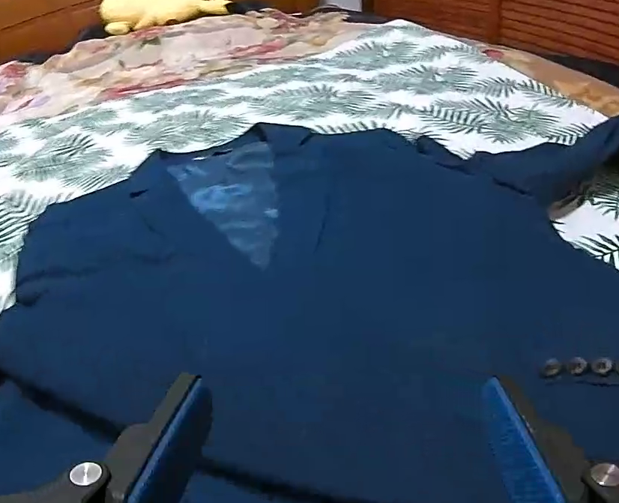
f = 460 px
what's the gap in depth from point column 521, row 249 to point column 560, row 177 ~94 millimeters
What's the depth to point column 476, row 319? ~249 millimeters
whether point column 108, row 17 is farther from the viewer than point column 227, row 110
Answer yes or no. yes
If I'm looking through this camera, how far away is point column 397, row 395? ~213 millimeters
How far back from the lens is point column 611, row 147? ~386 millimeters
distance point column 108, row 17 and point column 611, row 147 ~1497 millimeters
